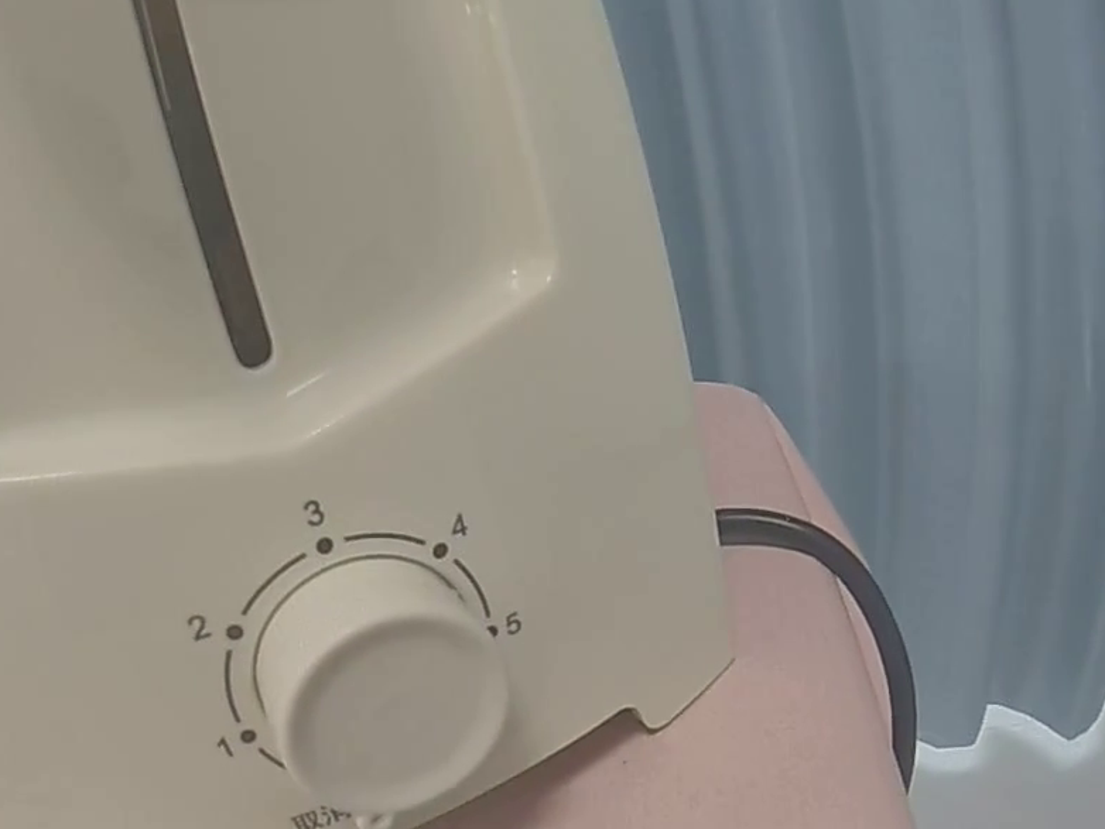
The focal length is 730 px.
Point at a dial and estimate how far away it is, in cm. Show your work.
Pixel: (392, 705)
Opposite edges: (269, 736), (493, 640)
Apparent size = √((493 − 269)² + (736 − 640)²) = 244 px
Actual size ≈ 2.8 cm
Depth = focal length × actual size / apparent size = 730 × 2.8 / 244 = 8.4 cm
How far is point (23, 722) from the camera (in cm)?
7.8
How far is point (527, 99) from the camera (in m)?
0.088
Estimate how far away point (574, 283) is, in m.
0.094
